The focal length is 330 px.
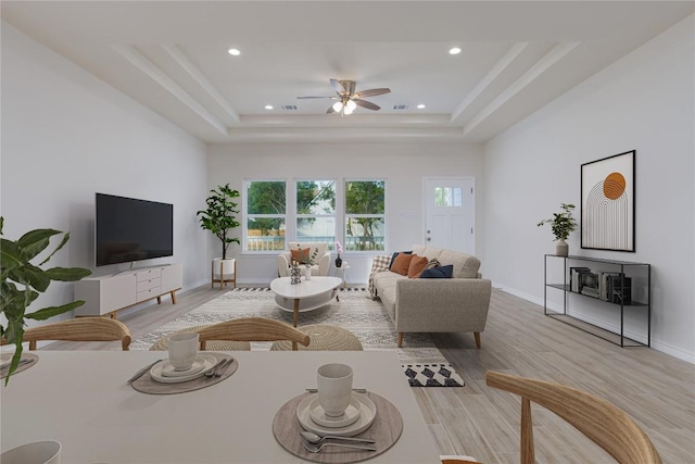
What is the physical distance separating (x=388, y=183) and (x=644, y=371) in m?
4.85

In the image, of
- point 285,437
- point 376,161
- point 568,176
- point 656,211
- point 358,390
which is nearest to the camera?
point 285,437

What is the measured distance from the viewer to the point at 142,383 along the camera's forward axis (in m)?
0.85

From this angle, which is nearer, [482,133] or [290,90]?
[290,90]

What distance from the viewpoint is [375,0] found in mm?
2549

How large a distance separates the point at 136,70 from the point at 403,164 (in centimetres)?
459

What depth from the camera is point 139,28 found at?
2879 millimetres

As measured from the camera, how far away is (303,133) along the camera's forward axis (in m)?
6.25

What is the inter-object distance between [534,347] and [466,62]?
326 cm

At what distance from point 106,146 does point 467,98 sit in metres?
4.93

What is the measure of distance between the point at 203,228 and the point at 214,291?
1193mm

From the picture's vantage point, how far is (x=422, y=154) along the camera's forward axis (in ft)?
21.9

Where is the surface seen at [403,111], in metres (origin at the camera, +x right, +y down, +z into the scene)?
(0.97, -2.09, 5.81)

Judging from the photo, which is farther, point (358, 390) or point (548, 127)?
point (548, 127)

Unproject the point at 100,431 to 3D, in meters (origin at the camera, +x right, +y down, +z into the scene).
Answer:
(-0.48, 0.39, 0.65)

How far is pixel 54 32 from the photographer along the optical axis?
2.93m

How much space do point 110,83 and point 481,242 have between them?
6432 millimetres

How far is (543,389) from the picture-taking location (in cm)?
81

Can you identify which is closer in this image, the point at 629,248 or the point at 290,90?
the point at 629,248

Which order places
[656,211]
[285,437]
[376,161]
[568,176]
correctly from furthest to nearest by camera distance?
1. [376,161]
2. [568,176]
3. [656,211]
4. [285,437]

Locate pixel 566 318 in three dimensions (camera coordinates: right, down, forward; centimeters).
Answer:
(264, 105, 404)

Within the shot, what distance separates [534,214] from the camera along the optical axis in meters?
4.91

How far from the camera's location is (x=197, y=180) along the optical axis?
20.6ft
